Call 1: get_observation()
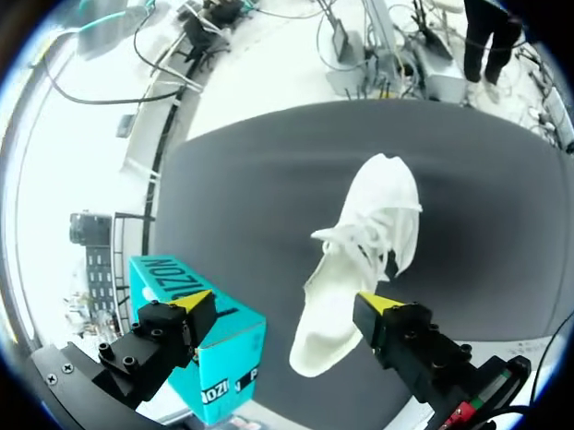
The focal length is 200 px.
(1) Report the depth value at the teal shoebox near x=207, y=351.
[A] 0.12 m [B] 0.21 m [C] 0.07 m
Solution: [B] 0.21 m
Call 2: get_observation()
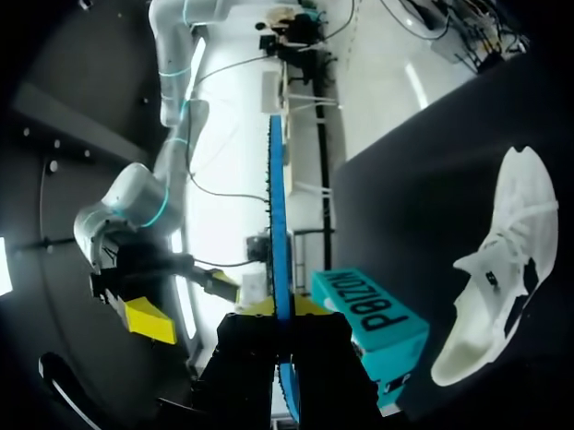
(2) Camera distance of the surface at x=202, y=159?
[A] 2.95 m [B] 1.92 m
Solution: [A] 2.95 m
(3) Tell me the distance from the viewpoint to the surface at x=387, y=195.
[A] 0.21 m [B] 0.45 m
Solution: [B] 0.45 m
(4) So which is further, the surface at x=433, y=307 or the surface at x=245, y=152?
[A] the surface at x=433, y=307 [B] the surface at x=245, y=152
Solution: [B] the surface at x=245, y=152
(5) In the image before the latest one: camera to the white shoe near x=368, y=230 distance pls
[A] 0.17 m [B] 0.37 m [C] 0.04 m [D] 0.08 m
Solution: [A] 0.17 m
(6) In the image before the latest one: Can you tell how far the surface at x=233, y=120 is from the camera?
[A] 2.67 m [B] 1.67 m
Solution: [B] 1.67 m
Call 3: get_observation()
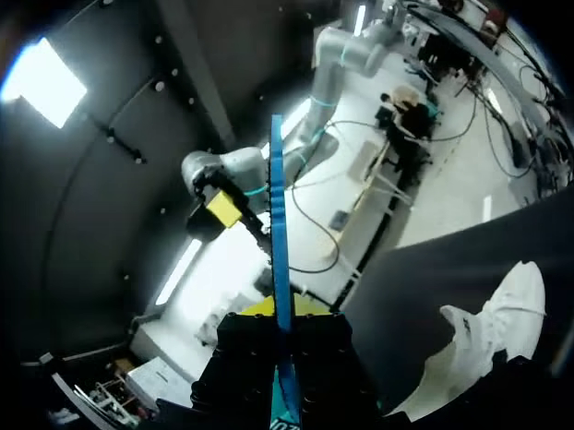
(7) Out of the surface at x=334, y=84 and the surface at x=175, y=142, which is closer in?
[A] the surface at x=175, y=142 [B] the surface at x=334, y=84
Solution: [B] the surface at x=334, y=84
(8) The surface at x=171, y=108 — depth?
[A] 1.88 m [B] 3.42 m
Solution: [A] 1.88 m
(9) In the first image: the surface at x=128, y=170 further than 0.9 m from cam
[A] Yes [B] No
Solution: [A] Yes
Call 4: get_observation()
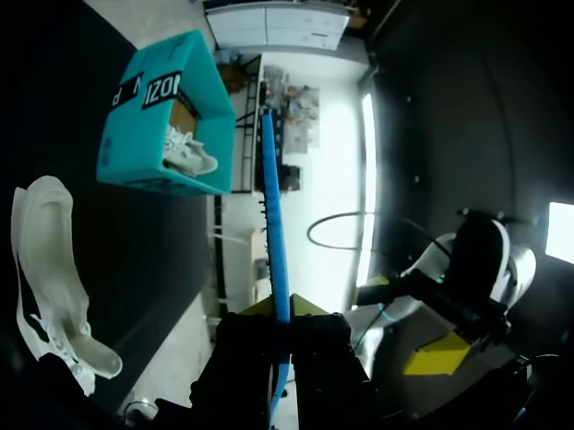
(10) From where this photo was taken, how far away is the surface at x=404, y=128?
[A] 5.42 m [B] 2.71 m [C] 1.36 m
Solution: [B] 2.71 m
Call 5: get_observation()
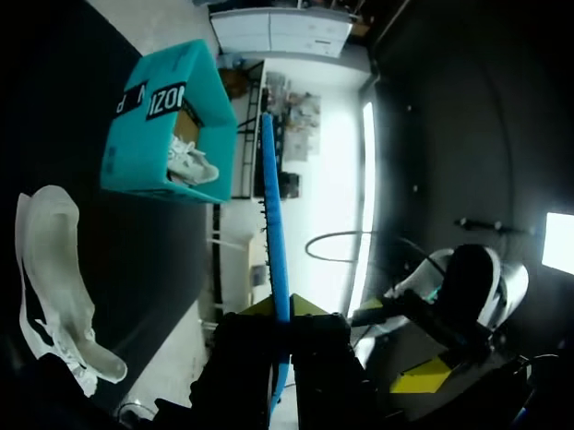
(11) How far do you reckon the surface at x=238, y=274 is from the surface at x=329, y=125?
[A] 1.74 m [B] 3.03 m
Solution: [B] 3.03 m
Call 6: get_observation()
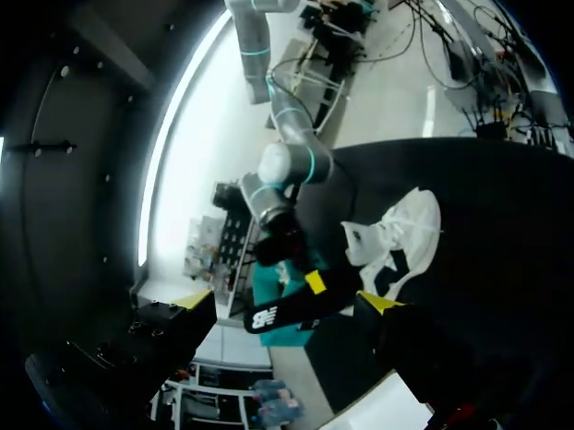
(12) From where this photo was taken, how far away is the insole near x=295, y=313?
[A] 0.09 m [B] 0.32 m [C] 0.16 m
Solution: [B] 0.32 m
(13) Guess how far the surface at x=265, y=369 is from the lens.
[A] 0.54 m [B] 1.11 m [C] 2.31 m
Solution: [C] 2.31 m
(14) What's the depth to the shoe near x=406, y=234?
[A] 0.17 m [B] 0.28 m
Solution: [B] 0.28 m
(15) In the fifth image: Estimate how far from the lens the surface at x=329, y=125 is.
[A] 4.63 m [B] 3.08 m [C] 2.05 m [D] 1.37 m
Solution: [B] 3.08 m
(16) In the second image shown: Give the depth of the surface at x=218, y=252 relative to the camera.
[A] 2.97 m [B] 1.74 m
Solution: [A] 2.97 m
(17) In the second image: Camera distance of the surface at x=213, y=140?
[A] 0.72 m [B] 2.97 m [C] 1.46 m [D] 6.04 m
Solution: [B] 2.97 m
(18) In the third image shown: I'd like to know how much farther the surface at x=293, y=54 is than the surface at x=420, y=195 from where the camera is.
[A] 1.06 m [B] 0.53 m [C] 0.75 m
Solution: [C] 0.75 m
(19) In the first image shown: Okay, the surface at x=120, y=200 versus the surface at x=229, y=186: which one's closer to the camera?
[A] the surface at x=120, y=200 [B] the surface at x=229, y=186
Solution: [B] the surface at x=229, y=186
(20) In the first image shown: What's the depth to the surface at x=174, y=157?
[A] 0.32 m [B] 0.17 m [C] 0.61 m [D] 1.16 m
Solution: [C] 0.61 m
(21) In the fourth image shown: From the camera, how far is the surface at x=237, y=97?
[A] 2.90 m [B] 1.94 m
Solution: [A] 2.90 m
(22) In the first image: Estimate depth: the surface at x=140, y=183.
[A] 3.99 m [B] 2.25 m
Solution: [B] 2.25 m
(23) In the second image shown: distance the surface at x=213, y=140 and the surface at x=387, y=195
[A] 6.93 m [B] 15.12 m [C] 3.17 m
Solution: [C] 3.17 m
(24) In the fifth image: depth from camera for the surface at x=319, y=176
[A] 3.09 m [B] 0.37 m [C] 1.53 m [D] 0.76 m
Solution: [A] 3.09 m
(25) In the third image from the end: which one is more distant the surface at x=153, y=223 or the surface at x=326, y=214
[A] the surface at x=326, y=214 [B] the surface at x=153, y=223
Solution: [A] the surface at x=326, y=214
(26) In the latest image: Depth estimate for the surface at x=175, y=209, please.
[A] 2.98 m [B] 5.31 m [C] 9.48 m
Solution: [A] 2.98 m
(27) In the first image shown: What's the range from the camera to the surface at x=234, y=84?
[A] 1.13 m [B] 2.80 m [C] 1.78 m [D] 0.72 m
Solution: [C] 1.78 m
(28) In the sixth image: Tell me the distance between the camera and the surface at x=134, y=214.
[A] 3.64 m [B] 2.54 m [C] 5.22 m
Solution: [B] 2.54 m
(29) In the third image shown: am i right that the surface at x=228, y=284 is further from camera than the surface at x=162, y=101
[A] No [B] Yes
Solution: [B] Yes
